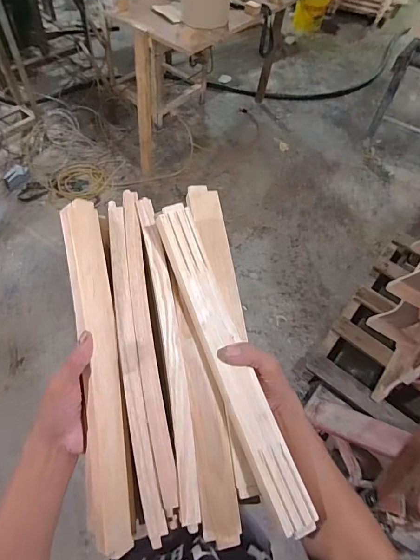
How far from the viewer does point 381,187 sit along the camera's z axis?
2415mm

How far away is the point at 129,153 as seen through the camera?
234.0cm

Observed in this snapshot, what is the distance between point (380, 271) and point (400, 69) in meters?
1.043

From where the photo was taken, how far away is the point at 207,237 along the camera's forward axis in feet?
1.658

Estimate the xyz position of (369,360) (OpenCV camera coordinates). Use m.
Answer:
(0.670, 0.339, 1.590)

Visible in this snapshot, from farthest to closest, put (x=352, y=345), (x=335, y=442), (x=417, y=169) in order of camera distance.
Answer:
(x=417, y=169), (x=352, y=345), (x=335, y=442)

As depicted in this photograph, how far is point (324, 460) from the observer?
1.453ft

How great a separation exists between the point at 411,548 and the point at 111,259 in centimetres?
129.5

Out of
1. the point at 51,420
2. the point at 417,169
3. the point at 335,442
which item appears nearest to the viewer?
the point at 51,420

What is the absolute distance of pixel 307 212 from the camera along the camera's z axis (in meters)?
2.156

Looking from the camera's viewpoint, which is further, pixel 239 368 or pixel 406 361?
pixel 406 361

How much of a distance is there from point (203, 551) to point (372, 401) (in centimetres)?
124.4

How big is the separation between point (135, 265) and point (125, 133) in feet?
7.453

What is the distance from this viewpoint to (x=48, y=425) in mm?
393

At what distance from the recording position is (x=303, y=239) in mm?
2087

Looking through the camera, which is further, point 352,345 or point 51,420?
point 352,345

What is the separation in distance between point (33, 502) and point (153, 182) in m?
2.039

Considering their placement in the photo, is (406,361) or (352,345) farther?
(352,345)

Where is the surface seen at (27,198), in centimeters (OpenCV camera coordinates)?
(-110.3, -49.6, 205.7)

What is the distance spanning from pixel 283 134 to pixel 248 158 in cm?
40.5

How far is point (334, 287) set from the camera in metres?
1.888

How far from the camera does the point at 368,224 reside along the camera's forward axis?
2229mm

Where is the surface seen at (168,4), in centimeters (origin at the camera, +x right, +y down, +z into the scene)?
(-20.3, -130.5, 164.9)
